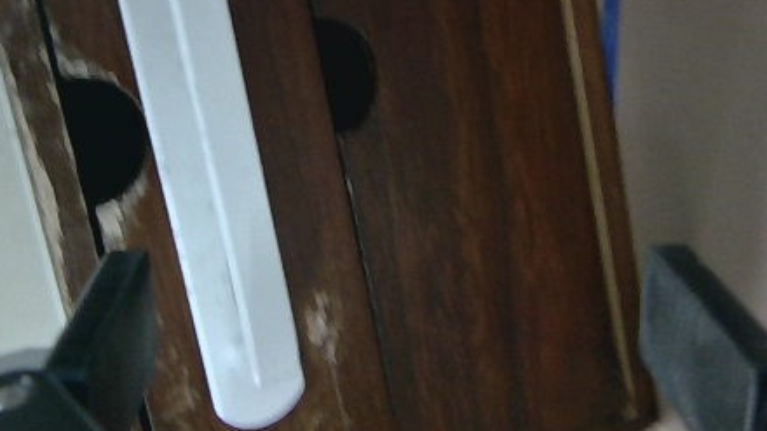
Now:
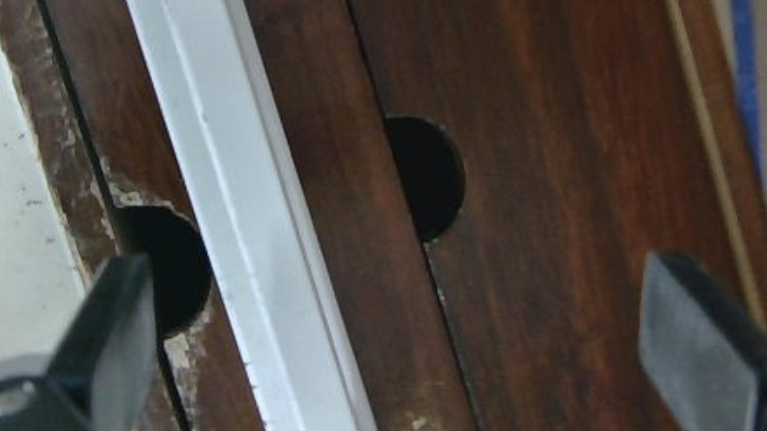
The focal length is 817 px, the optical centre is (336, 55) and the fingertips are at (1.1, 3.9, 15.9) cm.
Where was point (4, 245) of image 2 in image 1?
out of view
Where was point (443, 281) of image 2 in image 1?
[352, 172]
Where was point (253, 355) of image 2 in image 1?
[185, 226]
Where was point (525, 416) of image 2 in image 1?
[411, 299]
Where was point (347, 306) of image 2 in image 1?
[270, 190]
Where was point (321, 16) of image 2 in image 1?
out of view
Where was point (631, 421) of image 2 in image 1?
[497, 308]
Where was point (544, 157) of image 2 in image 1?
[445, 70]
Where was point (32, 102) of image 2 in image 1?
out of view
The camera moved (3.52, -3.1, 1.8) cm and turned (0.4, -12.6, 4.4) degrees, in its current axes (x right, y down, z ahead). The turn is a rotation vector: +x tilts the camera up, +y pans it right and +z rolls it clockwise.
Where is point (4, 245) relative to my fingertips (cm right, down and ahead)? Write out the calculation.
In image 1: out of view, so can't triangulate
Depth ≈ 22.3 cm
Right of the camera = (x − centre x) × depth / focal length = (4 − 336) × 22.3 / 817 = -9.1 cm
Down from the camera = (y − centre y) × depth / focal length = (245 − 55) × 22.3 / 817 = 5.2 cm
From the fingertips = (right, down, depth) − fingertips = (-9.1, 5.2, 22.3) − (1.1, 3.9, 15.9) = (-10.2, 1.3, 6.4) cm
Would closing now pinch that exact spot? no
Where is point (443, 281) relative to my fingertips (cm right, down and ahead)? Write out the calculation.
In image 1: (352, 172)
Lens distortion: small
Corrected for the turn = (352, 172) rotated by (-0.4, 12.6, -4.4) degrees = (545, 173)
Shift in y = 173 − 281 = -108 px
Pixels from centre = 173 − 55 = 118 px
Depth = (focal length × move down − pixels from centre × move ahead) / shift = (817 × (-3.1) − 118 × 1.8) / (-108) = (-2532.7 − 212.4) / (-108) = -2745.1 / (-108) = 25.4 cm
Right of the camera = (x − centre x) × depth / focal length = (443 − 336) × 25.4 / 817 = 3.3 cm
Down from the camera = (y − centre y) × depth / focal length = (281 − 55) × 25.4 / 817 = 7.0 cm
From the fingertips = (right, down, depth) − fingertips = (3.3, 7.0, 25.4) − (1.1, 3.9, 15.9) = (2.2, 3.1, 9.5) cm
Would closing now pinch that exact spot? no
